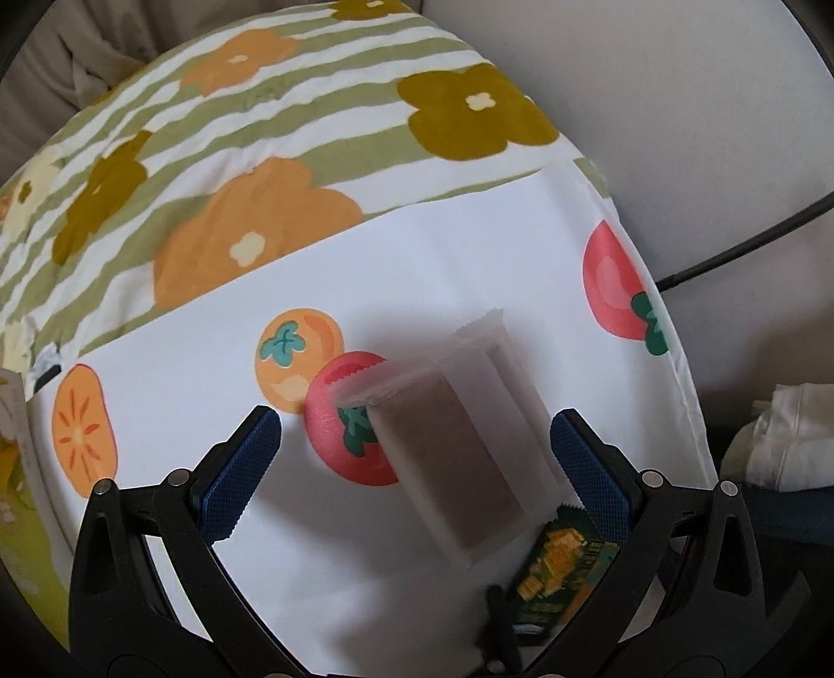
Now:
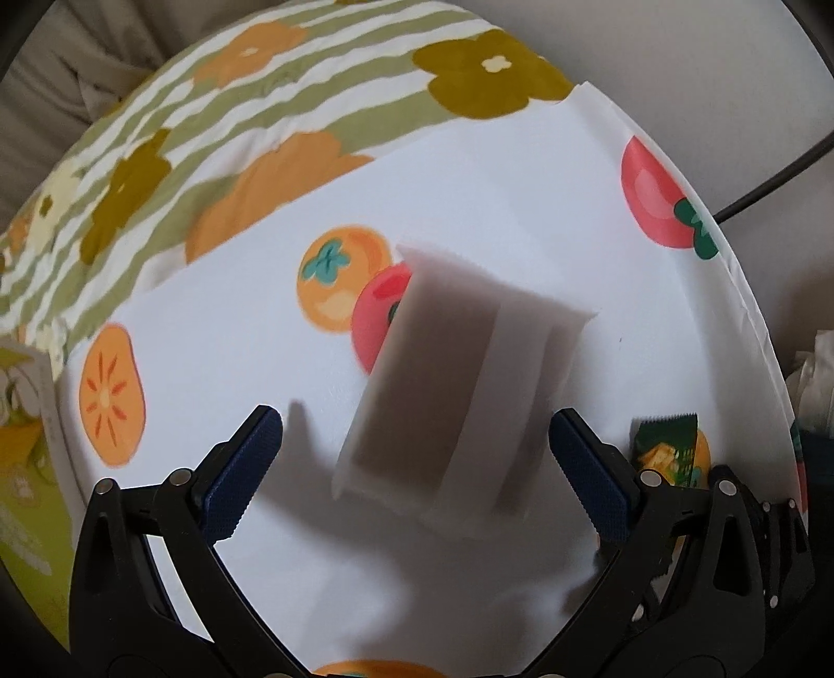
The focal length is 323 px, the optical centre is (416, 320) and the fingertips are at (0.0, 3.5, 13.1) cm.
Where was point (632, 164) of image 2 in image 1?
[596, 250]
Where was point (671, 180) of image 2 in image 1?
[632, 270]
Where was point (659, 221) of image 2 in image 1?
[614, 311]
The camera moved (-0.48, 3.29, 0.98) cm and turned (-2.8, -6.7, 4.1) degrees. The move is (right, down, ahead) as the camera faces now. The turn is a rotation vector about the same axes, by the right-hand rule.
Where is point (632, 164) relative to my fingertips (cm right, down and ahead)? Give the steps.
Same point in image 1: (596, 250)
Lens distortion: too large to triangulate
Depth ≈ 13.9 cm
Right of the camera ≈ 12.5 cm
Down from the camera ≈ -9.0 cm
From the fingertips = (right, down, depth) - fingertips = (12.5, -9.0, 13.9) - (0.0, 3.5, 13.1) = (12.5, -12.5, 0.8) cm
If I closed now, would that point be between the fingertips? no
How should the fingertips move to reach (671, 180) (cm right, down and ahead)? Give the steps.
Same point in image 1: (632, 270)
Lens distortion: too large to triangulate
Depth ≈ 12.3 cm
Right of the camera ≈ 14.0 cm
Down from the camera ≈ -7.7 cm
From the fingertips = (right, down, depth) - fingertips = (14.0, -7.7, 12.3) - (0.0, 3.5, 13.1) = (14.0, -11.2, -0.8) cm
If I closed now, would that point be between the fingertips? no
